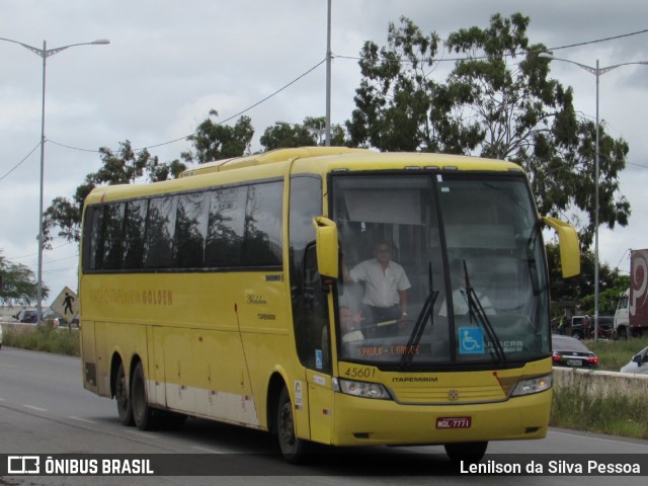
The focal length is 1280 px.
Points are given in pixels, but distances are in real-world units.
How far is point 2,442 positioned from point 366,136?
43.1m

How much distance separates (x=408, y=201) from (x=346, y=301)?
1229 mm

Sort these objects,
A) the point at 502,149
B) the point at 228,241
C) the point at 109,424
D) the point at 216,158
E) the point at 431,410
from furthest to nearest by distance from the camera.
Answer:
the point at 216,158
the point at 502,149
the point at 109,424
the point at 228,241
the point at 431,410

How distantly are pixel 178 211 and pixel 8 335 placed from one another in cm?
3839

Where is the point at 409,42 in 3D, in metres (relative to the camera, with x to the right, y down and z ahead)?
(3.93, -9.22, 58.66)

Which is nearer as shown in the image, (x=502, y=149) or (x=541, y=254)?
(x=541, y=254)

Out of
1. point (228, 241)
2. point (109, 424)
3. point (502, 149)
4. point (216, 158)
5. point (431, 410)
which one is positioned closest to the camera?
point (431, 410)

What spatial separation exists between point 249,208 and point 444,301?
3475mm

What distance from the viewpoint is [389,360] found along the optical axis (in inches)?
482

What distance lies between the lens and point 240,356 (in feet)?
49.4

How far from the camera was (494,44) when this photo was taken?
186 feet

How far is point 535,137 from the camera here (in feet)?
184

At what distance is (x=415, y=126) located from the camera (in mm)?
55688

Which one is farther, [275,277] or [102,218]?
[102,218]

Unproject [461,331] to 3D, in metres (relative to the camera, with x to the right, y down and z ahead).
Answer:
(1.33, 0.86, 12.41)

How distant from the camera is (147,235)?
1834 cm

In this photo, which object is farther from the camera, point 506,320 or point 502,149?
point 502,149

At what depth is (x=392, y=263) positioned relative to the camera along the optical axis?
1258 cm

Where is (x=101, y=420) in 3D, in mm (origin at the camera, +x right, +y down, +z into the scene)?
(-3396, 2715, 19531)

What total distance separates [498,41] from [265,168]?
43.6m

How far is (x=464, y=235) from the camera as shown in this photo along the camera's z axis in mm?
12797

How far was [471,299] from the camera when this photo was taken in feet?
41.1

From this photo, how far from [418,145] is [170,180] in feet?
127
